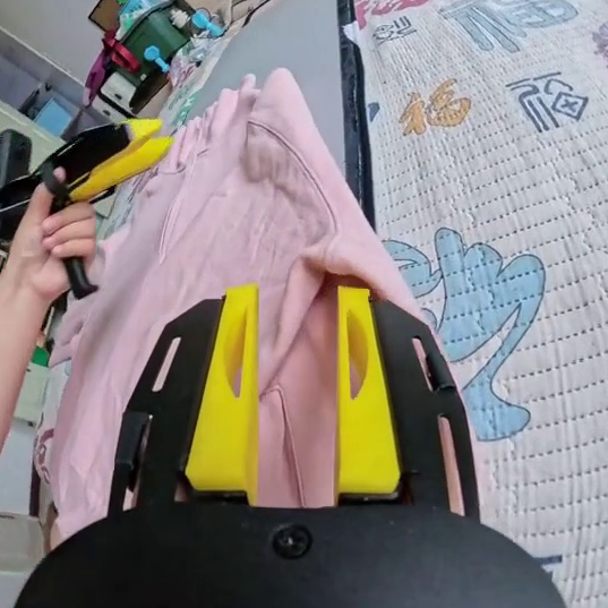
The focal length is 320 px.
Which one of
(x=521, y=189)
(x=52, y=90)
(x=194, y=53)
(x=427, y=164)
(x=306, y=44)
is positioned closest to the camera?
(x=521, y=189)

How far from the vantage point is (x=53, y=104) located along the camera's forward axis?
7.122 ft

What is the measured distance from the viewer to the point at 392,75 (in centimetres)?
32.3

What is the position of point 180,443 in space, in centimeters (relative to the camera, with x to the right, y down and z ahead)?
(-2.8, 3.2, 6.5)

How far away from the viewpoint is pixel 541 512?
0.13 m

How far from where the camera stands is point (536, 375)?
0.521ft

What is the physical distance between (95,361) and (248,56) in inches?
32.98

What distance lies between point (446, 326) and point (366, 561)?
185 millimetres

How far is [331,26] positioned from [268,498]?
714mm

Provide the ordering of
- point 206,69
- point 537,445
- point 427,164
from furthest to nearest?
point 206,69 > point 427,164 > point 537,445

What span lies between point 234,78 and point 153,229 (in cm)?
46.5

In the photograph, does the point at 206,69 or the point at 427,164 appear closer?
the point at 427,164

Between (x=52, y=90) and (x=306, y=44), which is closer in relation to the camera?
(x=306, y=44)

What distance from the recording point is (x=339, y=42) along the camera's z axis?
1.358 feet

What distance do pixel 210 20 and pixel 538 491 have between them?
7.387 feet

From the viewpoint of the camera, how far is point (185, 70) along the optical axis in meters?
1.37

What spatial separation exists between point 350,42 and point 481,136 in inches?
12.83

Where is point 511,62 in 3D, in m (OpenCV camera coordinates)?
(0.217, -0.245, 0.230)

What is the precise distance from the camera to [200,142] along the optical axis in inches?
20.82

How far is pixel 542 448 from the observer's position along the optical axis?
0.14 m

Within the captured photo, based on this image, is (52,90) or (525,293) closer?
(525,293)

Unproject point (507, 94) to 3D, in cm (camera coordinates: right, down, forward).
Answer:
(19.1, -19.1, 22.2)

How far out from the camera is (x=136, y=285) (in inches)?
18.06
